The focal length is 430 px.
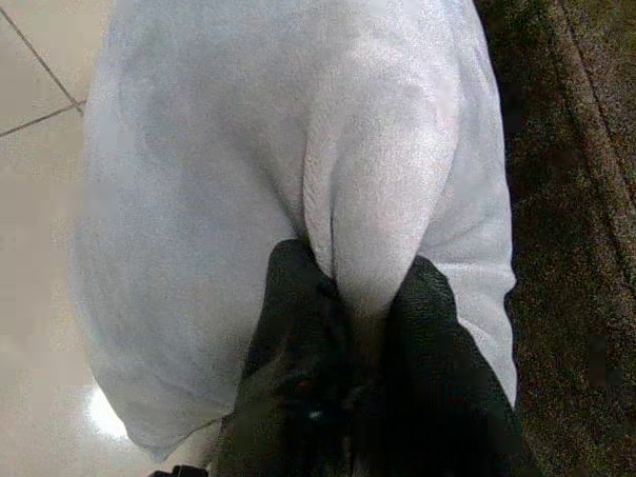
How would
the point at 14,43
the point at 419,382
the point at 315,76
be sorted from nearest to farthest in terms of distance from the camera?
the point at 419,382
the point at 315,76
the point at 14,43

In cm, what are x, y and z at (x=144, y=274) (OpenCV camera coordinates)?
(-5.2, 1.1, 13.0)

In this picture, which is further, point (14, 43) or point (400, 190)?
point (14, 43)

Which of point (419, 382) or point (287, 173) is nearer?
point (419, 382)

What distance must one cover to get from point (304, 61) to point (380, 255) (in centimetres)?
4.6

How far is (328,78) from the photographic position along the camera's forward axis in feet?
0.274

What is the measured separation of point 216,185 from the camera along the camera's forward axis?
111 millimetres

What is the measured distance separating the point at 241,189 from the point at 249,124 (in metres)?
0.016

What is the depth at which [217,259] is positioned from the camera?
111mm

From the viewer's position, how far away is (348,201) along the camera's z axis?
0.237ft

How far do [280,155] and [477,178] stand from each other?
5.5cm

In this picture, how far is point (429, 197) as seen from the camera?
0.071 meters

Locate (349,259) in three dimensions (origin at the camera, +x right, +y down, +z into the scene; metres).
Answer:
(0.005, 0.003, 0.072)

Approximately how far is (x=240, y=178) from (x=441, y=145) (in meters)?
0.051

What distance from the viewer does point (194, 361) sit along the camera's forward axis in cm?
12.4

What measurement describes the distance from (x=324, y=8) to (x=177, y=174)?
2.38 inches

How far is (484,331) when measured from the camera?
0.117 m

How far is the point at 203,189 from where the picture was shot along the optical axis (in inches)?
4.47

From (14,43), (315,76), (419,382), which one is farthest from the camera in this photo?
(14,43)

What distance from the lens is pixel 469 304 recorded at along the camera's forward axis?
0.113 metres

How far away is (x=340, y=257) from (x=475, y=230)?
6.1 centimetres

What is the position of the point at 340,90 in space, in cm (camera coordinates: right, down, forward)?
(0.4, -2.8, 8.0)

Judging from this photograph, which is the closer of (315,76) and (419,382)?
(419,382)
